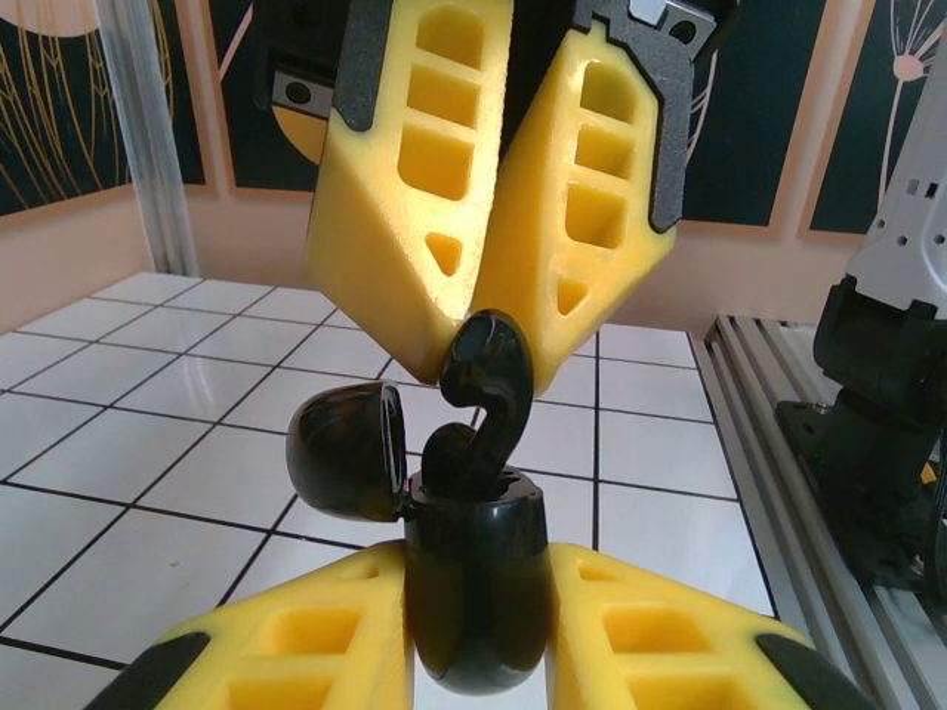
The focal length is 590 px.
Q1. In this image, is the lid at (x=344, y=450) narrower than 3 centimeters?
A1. Yep

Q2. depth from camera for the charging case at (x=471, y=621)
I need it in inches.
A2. Around 3.0 inches

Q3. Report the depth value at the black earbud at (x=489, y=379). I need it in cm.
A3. Around 8.2 centimeters

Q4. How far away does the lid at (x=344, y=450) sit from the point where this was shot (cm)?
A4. Around 8.0 centimeters

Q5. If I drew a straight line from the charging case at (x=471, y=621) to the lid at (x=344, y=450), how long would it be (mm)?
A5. Around 28 millimeters

